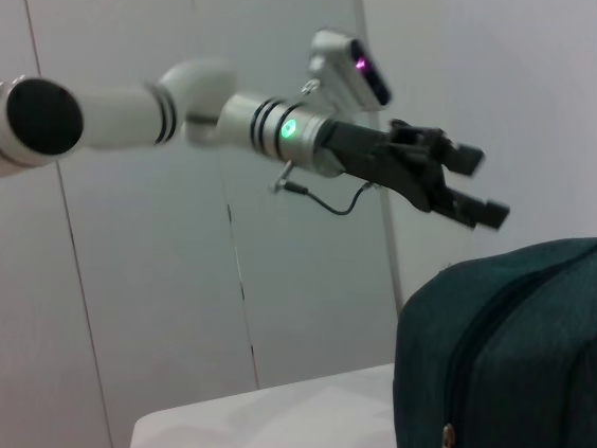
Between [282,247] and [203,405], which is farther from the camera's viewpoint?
[282,247]

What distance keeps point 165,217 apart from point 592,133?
3.187 ft

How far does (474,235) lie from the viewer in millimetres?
1062

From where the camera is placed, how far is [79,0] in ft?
4.572

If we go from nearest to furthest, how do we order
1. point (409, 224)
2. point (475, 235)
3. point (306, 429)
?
point (306, 429) → point (475, 235) → point (409, 224)

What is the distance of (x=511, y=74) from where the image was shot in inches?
34.19

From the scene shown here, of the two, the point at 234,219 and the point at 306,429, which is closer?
the point at 306,429

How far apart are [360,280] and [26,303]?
2.508 ft

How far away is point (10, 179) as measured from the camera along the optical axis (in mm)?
1430

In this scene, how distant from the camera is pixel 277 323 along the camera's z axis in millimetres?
1497

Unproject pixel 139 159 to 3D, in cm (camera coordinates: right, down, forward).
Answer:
(-35.8, -14.5, 144.2)

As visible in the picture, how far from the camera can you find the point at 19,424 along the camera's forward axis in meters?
1.506

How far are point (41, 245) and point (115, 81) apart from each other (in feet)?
1.330

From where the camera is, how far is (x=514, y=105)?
87.6 cm

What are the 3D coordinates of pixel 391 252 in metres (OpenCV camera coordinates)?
(0.215, 0.066, 1.485)

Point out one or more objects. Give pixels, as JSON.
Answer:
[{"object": "bag", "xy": [520, 358]}]

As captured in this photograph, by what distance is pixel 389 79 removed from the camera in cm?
132.5

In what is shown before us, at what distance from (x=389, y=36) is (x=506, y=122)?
18.24 inches
